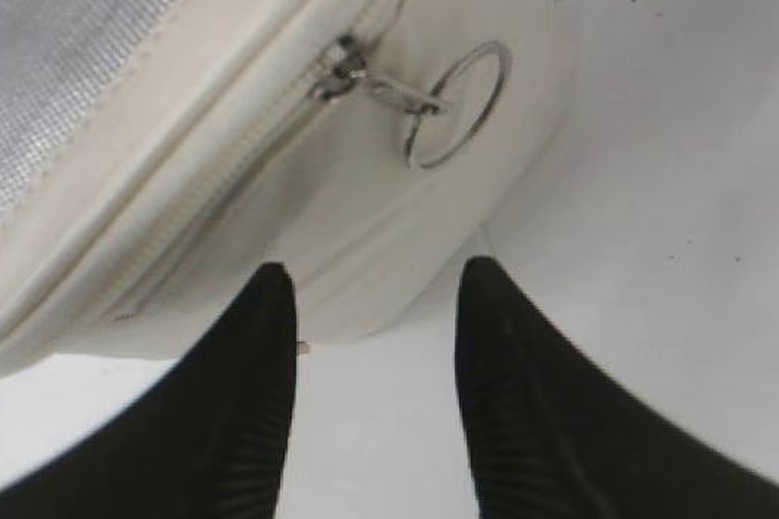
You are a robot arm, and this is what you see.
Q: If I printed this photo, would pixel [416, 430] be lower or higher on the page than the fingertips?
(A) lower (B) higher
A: A
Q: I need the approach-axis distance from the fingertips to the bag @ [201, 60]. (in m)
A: 0.009 m
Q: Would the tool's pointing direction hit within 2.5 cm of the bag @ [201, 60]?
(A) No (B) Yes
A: A
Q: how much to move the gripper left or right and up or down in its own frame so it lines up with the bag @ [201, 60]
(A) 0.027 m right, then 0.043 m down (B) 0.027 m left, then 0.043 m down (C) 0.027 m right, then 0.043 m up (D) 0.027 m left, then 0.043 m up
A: D
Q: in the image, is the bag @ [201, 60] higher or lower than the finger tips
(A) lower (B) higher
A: B
